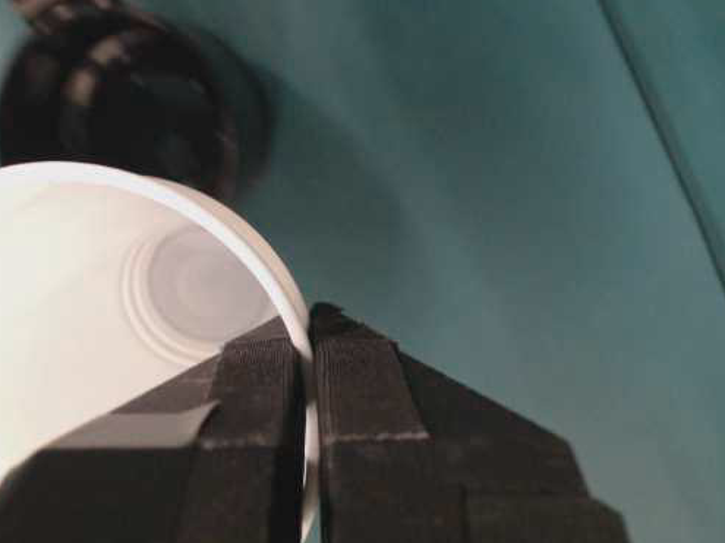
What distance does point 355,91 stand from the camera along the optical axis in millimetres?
329

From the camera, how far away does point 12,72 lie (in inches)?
11.00

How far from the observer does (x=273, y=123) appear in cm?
33.3

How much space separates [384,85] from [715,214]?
120 millimetres

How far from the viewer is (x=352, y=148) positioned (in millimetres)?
332

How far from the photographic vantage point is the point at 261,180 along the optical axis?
338mm

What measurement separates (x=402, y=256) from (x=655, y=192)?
8.8 centimetres

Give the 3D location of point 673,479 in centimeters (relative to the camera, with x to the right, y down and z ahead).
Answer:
(11.1, 7.5, 34.2)

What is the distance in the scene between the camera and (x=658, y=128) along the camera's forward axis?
321mm

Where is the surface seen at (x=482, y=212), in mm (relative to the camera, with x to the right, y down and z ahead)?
(41, -20, 331)

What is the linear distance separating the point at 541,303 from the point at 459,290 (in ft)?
0.10

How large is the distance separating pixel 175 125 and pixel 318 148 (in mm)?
51

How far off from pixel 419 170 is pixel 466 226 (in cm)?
2.5

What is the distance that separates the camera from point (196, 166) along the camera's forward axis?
1.098 feet

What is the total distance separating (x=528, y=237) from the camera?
0.33m

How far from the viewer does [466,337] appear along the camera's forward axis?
340 mm

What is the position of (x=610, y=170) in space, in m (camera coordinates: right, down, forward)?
(0.083, -0.034, 0.325)

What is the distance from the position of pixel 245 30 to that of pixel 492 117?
0.294ft
